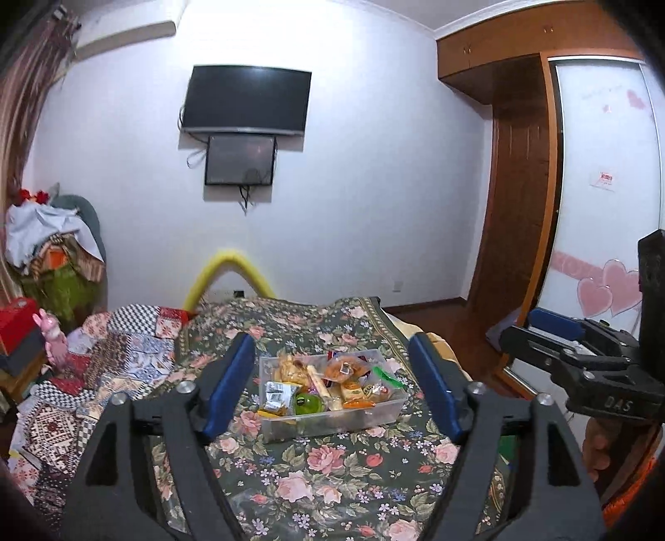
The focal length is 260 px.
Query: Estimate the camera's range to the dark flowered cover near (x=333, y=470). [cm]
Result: 30.2 cm
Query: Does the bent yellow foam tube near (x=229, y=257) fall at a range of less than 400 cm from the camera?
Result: Yes
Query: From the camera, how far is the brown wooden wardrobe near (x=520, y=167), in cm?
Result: 158.9 cm
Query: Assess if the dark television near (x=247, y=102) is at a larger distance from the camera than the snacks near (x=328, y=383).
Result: Yes
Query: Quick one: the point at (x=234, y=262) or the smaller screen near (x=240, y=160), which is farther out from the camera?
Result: The point at (x=234, y=262)
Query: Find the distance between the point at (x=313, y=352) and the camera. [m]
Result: 0.616 m
